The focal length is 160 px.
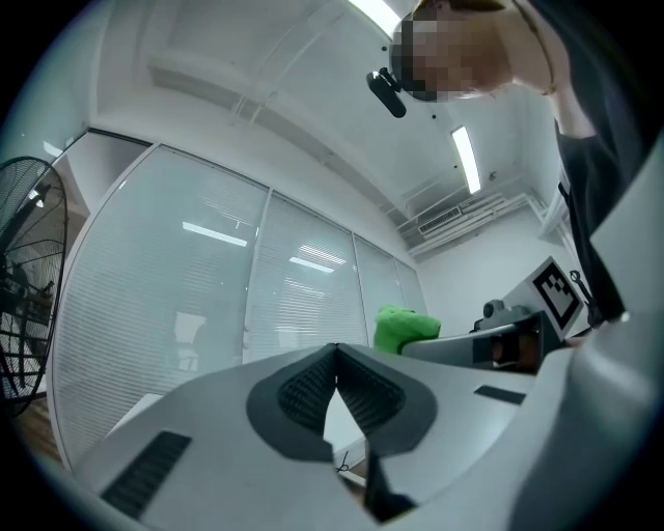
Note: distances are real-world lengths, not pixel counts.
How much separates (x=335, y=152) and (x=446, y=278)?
2860 mm

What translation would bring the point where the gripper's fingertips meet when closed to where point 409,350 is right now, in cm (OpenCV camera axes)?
(6.0, 1.9, 0.7)

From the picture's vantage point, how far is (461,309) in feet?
7.24

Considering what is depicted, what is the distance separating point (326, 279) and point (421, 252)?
2.64m

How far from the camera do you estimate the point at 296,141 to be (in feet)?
5.79

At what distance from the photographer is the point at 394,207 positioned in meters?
2.77

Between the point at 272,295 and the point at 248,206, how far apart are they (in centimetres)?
67.7

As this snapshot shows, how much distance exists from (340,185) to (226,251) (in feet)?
6.21

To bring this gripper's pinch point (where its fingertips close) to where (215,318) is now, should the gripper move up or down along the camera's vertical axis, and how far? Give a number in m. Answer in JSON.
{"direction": "down", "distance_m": 0.217}

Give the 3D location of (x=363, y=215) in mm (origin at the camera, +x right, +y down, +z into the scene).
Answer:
(489, -767, 2243)

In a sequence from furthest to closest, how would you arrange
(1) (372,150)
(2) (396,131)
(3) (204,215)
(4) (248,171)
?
(1) (372,150)
(2) (396,131)
(4) (248,171)
(3) (204,215)

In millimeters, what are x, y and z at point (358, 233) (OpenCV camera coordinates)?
(342, -405, 1901)

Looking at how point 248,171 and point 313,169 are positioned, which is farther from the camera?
point 313,169

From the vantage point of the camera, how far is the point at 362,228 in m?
2.03

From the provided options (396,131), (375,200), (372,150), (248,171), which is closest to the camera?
(248,171)

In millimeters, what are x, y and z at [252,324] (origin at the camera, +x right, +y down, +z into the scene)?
(-431, 319, 779)

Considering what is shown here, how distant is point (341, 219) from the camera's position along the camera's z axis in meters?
1.78

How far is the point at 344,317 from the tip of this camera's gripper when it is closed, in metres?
1.19

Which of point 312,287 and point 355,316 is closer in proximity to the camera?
point 312,287

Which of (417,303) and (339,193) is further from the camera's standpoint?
(417,303)

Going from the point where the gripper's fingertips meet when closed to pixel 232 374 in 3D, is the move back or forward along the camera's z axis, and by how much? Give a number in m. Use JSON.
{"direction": "back", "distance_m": 0.052}

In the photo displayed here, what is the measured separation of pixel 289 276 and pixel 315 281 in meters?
0.22

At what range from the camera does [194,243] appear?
713 millimetres

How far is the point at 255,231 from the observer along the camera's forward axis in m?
1.01

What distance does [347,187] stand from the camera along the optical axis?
7.418 ft

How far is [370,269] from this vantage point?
70.49 inches

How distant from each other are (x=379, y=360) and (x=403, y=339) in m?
0.06
